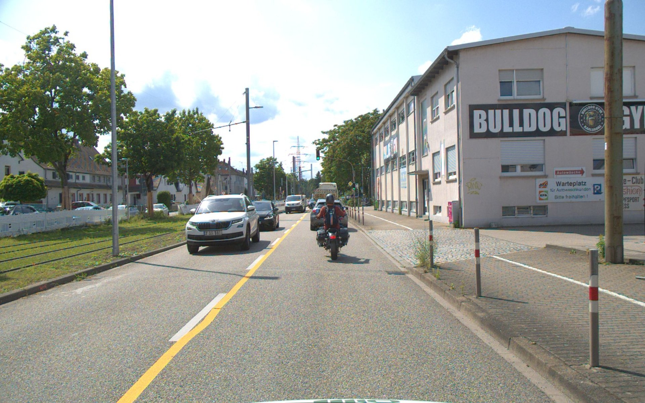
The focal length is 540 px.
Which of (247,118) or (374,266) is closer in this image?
(374,266)

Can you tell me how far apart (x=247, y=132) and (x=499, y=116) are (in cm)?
2468

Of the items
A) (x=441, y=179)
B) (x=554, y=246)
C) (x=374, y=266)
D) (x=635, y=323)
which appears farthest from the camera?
(x=441, y=179)

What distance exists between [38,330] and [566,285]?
24.9ft

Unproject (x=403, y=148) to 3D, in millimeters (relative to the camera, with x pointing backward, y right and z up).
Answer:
(-39993, 5625, 3463)

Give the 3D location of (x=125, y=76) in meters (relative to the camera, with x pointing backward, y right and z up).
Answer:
(-37.11, -13.83, 7.97)

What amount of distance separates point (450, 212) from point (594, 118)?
733 centimetres

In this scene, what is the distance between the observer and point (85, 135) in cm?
3190

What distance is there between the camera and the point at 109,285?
10.6m

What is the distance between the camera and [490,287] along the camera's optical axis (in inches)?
345

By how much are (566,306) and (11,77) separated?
31.2m

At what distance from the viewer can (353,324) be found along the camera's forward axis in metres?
6.81

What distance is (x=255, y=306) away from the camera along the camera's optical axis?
7791 millimetres

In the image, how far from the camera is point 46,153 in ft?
96.3

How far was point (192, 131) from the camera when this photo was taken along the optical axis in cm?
6327

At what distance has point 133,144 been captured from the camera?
45.6 meters

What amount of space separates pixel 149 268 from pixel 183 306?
5.74 m

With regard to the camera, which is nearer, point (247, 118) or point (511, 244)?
point (511, 244)

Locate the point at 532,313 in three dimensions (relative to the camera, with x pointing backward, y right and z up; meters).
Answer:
(-6.75, 2.55, -1.36)

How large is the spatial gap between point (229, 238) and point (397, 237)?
692cm

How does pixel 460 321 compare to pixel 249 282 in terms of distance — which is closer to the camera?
pixel 460 321

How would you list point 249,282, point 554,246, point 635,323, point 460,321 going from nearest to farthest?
1. point 635,323
2. point 460,321
3. point 249,282
4. point 554,246

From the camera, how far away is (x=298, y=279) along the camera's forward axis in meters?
10.4
